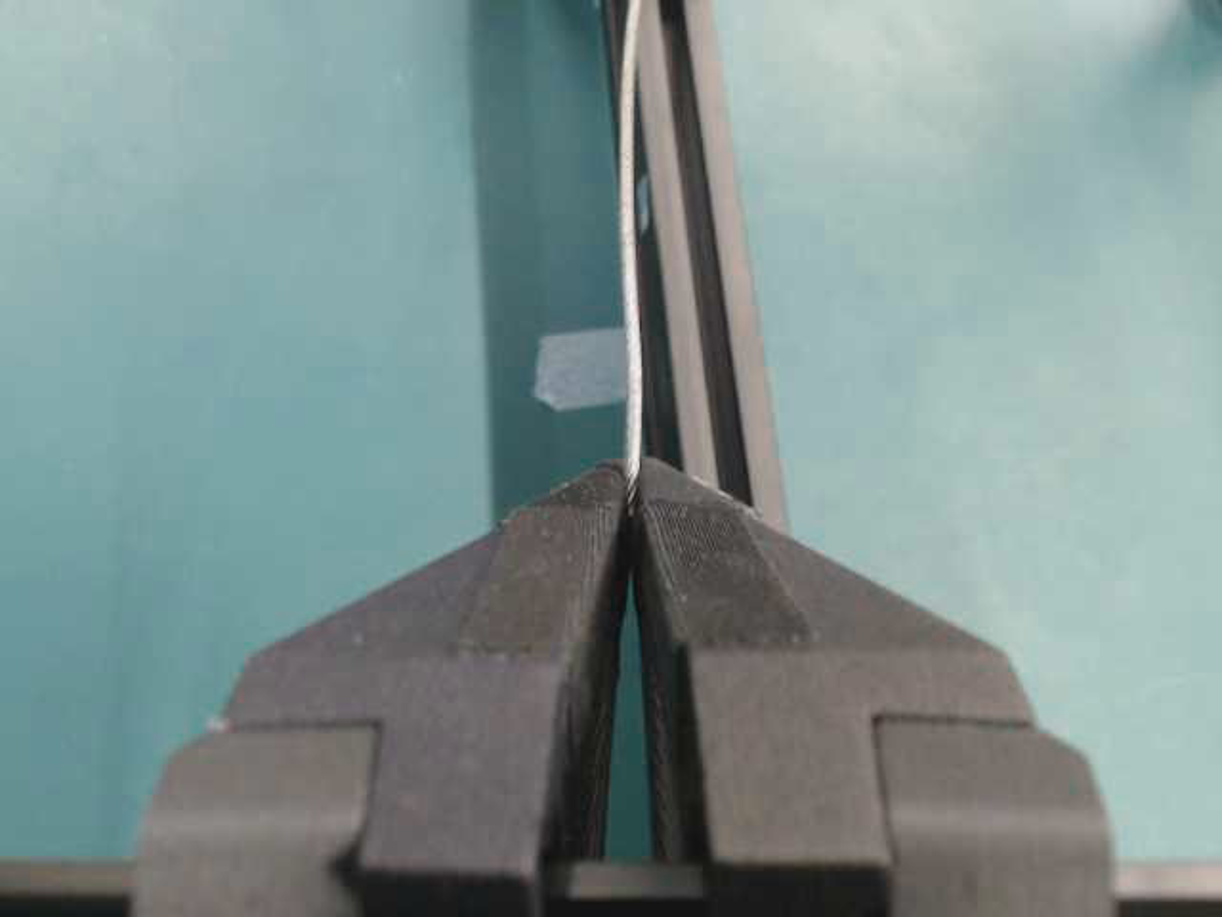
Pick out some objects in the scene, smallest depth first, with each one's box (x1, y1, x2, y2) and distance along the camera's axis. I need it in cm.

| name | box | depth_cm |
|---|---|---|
| metal extrusion rail | [638, 0, 785, 527] | 23.0 |
| white tape piece | [533, 327, 626, 411] | 26.4 |

